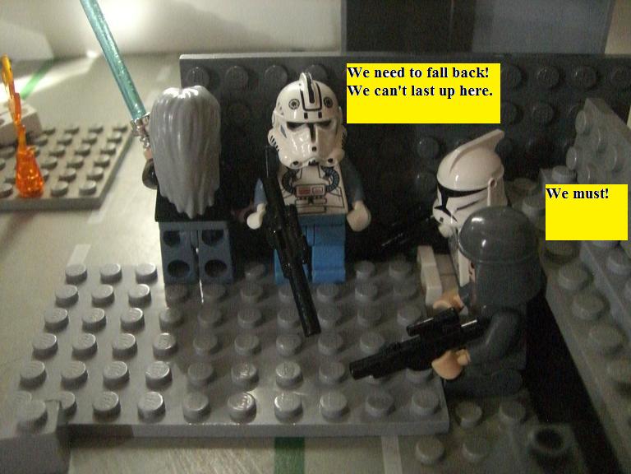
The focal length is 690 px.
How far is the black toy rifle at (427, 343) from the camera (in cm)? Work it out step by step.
Endpoints: (355, 379), (464, 316)
Physical size ~ 2.1 cm
Size in the image = sqrt((464 - 355)**2 + (379 - 316)**2) = 126 px
Depth = focal length * physical size / size in the image = 690 * 2.1 / 126 = 11.5 cm
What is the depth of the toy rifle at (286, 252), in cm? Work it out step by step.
Endpoints: (265, 149), (319, 333)
Physical size ~ 3.7 cm
Size in the image = sqrt((319 - 265)**2 + (333 - 149)**2) = 192 px
Depth = focal length * physical size / size in the image = 690 * 3.7 / 192 = 13.3 cm
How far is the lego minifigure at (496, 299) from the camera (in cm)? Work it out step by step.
Endpoints: (508, 206), (466, 395)
Physical size ~ 3.4 cm
Size in the image = sqrt((508 - 466)**2 + (395 - 206)**2) = 194 px
Depth = focal length * physical size / size in the image = 690 * 3.4 / 194 = 12.1 cm
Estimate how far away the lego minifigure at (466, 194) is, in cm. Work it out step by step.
Endpoints: (461, 144), (467, 283)
Physical size ~ 2.8 cm
Size in the image = sqrt((467 - 461)**2 + (283 - 144)**2) = 139 px
Depth = focal length * physical size / size in the image = 690 * 2.8 / 139 = 13.9 cm
